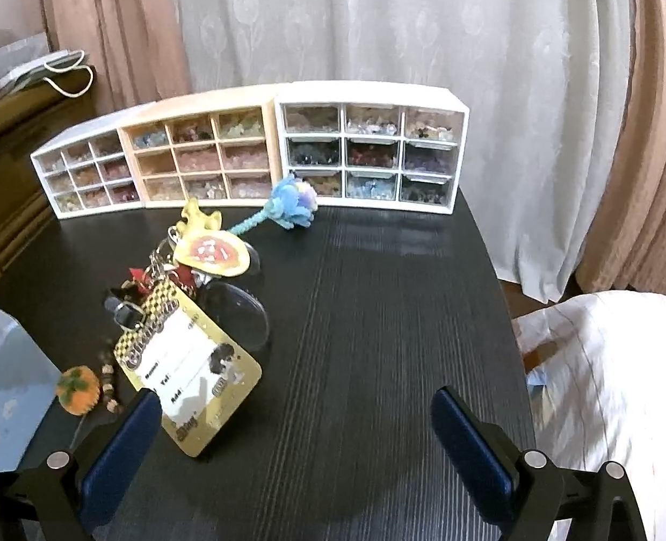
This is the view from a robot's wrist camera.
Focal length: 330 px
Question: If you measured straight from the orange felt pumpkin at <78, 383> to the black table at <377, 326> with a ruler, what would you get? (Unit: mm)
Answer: 213 mm

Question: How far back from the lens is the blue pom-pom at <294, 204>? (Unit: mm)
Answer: 283 mm

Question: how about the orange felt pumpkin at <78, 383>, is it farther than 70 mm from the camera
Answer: Yes

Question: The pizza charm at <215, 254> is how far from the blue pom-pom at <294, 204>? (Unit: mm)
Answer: 93 mm

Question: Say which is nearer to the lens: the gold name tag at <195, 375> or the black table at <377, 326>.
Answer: The gold name tag

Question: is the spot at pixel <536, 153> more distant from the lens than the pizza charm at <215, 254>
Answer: Yes

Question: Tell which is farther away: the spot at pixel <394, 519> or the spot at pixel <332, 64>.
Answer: The spot at pixel <332, 64>

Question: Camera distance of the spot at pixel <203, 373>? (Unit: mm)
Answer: 166 mm

